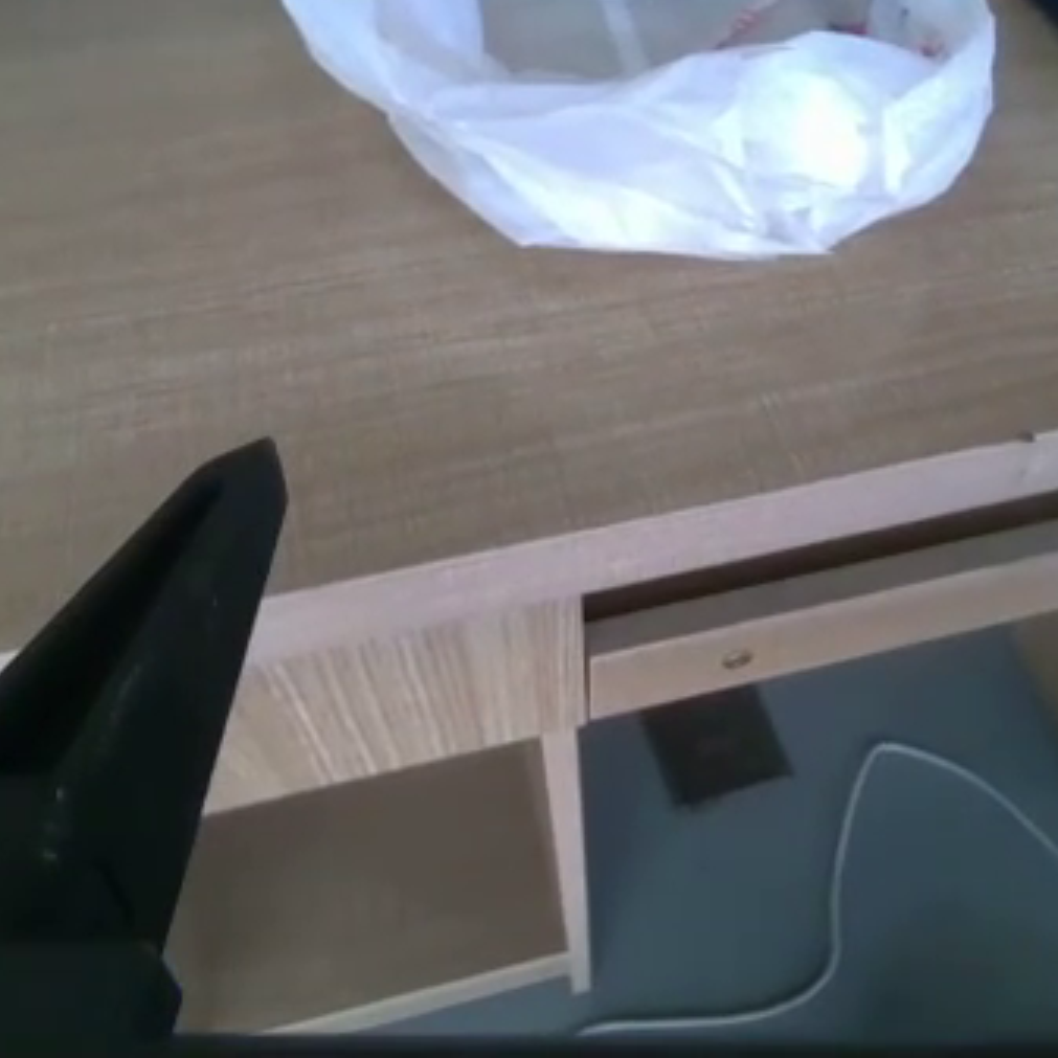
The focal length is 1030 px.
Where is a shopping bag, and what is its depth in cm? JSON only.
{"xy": [648, 86], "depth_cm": 25.4}
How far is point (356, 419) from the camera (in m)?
0.277
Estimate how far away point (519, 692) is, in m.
0.347
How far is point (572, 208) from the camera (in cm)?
28.4
